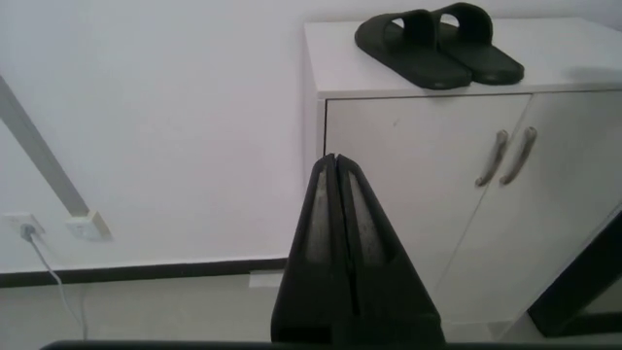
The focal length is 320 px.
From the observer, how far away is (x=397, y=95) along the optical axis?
0.379m

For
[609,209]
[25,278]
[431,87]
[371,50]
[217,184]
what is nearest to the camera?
[431,87]

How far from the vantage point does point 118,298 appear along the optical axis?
3.283 ft

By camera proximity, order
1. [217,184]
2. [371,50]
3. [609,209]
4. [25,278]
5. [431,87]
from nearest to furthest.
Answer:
[431,87] → [371,50] → [609,209] → [217,184] → [25,278]

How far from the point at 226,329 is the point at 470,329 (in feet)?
2.490

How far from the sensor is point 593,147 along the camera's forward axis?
476 mm

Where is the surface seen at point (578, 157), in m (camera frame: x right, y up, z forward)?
(0.427, 0.031, 0.486)

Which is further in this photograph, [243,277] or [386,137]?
[243,277]

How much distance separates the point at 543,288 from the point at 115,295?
1.221m

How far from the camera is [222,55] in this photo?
628mm

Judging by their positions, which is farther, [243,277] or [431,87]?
[243,277]

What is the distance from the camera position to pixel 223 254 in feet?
3.315

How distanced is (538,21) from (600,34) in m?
0.098

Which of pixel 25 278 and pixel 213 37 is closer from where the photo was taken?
pixel 213 37

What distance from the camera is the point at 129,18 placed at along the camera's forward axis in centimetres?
57.2

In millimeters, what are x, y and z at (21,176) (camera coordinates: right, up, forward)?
(-684, 4, 756)

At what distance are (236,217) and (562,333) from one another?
1.089 metres

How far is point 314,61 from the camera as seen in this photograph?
0.434m

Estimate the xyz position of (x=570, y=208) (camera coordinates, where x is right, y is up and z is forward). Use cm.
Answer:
(48.2, -5.6, 56.5)

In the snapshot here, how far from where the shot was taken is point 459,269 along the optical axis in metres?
0.663

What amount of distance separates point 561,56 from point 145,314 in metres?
1.183

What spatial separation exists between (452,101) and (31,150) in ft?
2.784

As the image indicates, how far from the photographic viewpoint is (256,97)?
0.685 m
